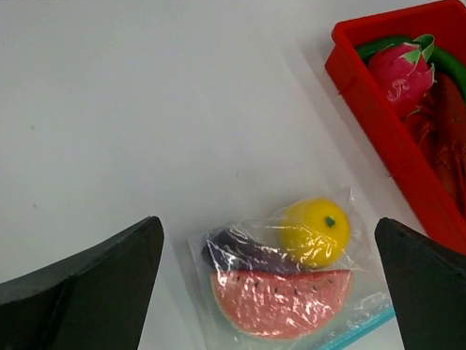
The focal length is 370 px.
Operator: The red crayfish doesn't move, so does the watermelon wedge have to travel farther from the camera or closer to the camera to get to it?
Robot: farther
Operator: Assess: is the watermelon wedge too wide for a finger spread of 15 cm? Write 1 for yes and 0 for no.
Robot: 0
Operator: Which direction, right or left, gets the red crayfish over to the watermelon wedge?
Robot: left
